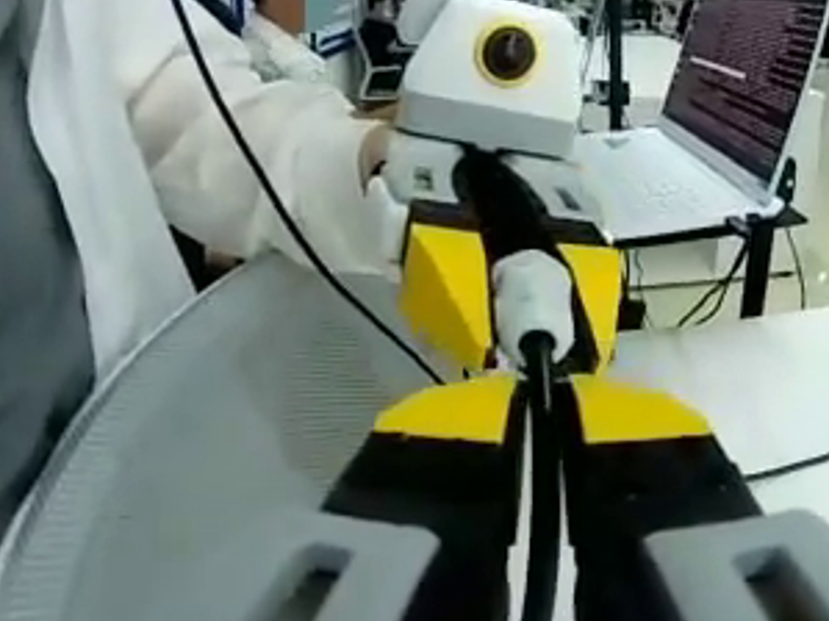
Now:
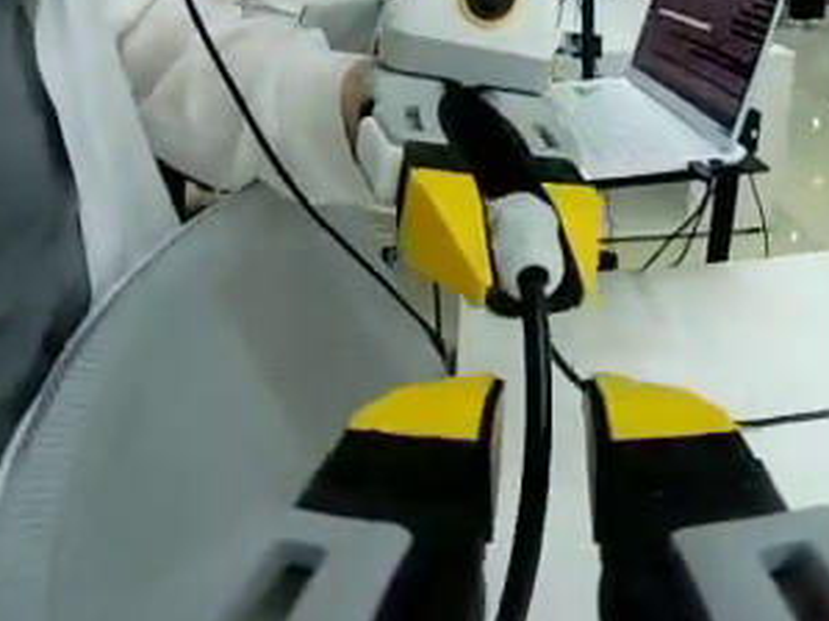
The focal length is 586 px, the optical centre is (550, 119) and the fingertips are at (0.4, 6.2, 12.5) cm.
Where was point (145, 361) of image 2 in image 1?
[158, 435]
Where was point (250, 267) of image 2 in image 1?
[269, 337]
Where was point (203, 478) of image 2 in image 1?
[220, 552]
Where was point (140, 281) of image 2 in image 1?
[153, 351]
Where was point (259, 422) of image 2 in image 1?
[276, 492]
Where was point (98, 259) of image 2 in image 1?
[105, 336]
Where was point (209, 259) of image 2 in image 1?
[226, 329]
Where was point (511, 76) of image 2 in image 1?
[531, 138]
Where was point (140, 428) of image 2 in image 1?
[153, 503]
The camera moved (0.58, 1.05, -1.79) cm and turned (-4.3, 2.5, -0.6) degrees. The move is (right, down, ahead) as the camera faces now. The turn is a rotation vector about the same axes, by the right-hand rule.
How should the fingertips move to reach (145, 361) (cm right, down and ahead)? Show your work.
Match in image 1: (158, 435)
Lens distortion: too large to triangulate
Estimated depth ~ 20.8 cm
Right of the camera ~ -18.9 cm
Down from the camera ~ 11.3 cm
From the fingertips = (right, down, depth) - fingertips = (-18.9, 11.3, 20.8) - (0.4, 6.2, 12.5) = (-19.3, 5.1, 8.3) cm
Between the fingers? no
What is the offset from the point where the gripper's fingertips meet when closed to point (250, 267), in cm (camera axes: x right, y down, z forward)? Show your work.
Match in image 1: (269, 337)
Lens distortion: too large to triangulate
Estimated depth ~ 31.2 cm
Right of the camera ~ -18.0 cm
Down from the camera ~ 8.9 cm
From the fingertips = (right, down, depth) - fingertips = (-18.0, 8.9, 31.2) - (0.4, 6.2, 12.5) = (-18.4, 2.7, 18.7) cm
Between the fingers? no
